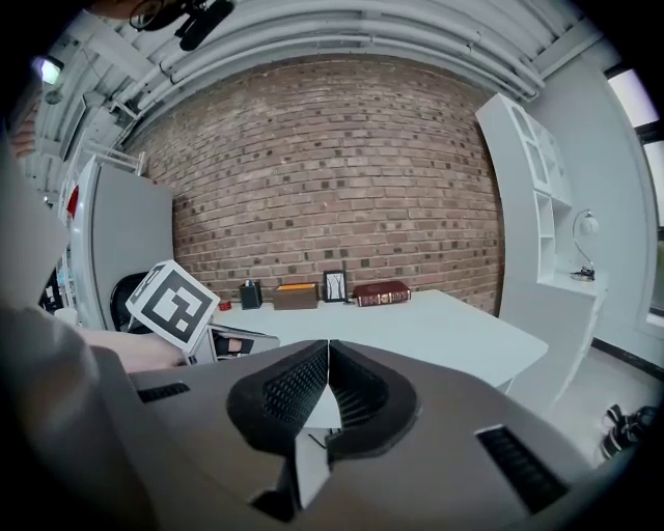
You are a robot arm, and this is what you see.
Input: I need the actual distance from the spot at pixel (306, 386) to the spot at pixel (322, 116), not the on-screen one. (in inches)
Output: Around 43.4 in.
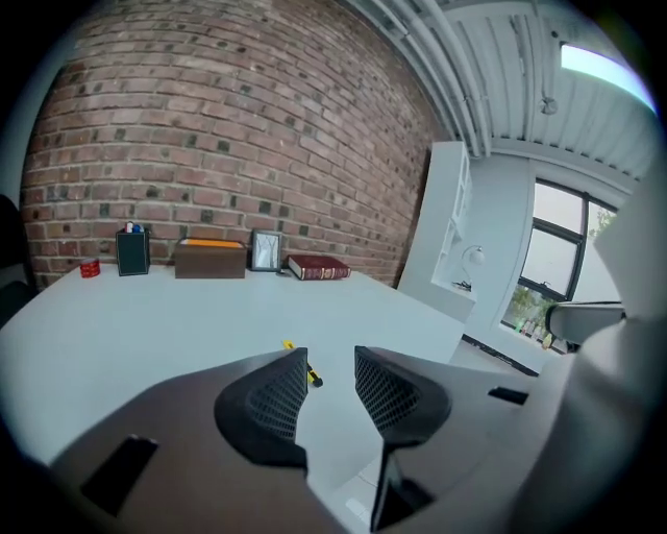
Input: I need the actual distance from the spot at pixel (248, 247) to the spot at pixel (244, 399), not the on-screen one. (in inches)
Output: Around 22.6 in.
